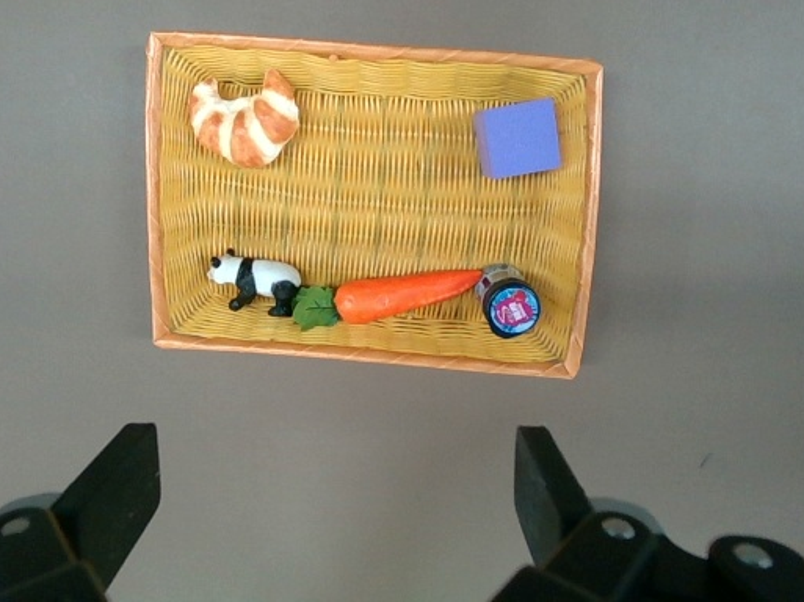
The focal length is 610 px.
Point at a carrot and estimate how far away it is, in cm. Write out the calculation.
Location: (364, 300)
Opposite edges: (336, 306), (479, 278)
Size in the image = sqrt((479 - 336)**2 + (306 - 278)**2) = 146 px
Actual size ~ 14.0 cm
Distance = focal length * actual size / size in the image = 610 * 14.0 / 146 = 58.5 cm
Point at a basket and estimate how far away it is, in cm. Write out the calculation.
Location: (378, 190)
Opposite edges: (148, 189), (596, 219)
Size in the image = sqrt((596 - 148)**2 + (219 - 189)**2) = 449 px
Actual size ~ 39.7 cm
Distance = focal length * actual size / size in the image = 610 * 39.7 / 449 = 53.9 cm
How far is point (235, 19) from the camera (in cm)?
58.0
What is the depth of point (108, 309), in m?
0.625
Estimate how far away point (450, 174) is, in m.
0.590
